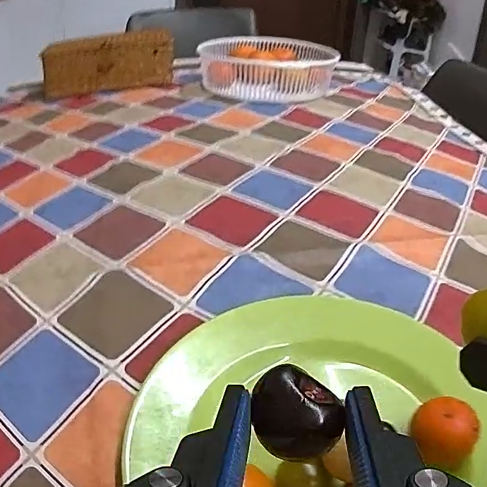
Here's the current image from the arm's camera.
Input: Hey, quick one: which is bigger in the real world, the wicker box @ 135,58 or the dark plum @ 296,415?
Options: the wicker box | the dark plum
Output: the wicker box
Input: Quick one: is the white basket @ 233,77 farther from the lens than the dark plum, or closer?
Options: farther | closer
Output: farther
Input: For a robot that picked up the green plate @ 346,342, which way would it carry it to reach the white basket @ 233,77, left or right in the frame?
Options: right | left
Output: left
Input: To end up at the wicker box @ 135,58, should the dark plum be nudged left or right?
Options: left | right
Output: left
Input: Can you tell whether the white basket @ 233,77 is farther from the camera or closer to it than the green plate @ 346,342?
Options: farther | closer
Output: farther
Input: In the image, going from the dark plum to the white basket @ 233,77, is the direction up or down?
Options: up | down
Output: up
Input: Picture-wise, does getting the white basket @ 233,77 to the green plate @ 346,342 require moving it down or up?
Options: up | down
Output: down
